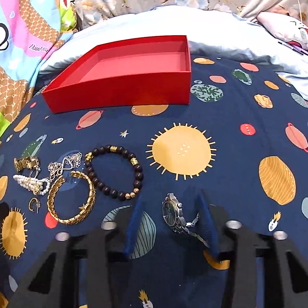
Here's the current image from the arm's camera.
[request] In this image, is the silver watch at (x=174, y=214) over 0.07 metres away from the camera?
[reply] yes
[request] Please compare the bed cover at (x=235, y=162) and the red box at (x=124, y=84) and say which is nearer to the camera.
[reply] Between the bed cover at (x=235, y=162) and the red box at (x=124, y=84), the one that comes first in depth is the bed cover.
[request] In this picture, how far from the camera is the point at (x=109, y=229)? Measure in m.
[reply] The distance between the lens and the point at (x=109, y=229) is 0.075 metres.
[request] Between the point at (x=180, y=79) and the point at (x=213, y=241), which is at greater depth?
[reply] Between the point at (x=180, y=79) and the point at (x=213, y=241), the one lying at greater depth is the point at (x=180, y=79).
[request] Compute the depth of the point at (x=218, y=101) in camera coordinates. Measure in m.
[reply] The point at (x=218, y=101) sits 0.208 metres from the camera.
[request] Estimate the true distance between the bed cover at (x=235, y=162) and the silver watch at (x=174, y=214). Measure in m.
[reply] The 3D distance between the bed cover at (x=235, y=162) and the silver watch at (x=174, y=214) comes to 0.084 metres.
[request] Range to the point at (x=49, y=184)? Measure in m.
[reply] From where the picture was taken, the point at (x=49, y=184) is about 0.159 metres away.
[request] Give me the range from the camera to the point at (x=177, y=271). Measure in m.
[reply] The point at (x=177, y=271) lies at roughly 0.098 metres from the camera.
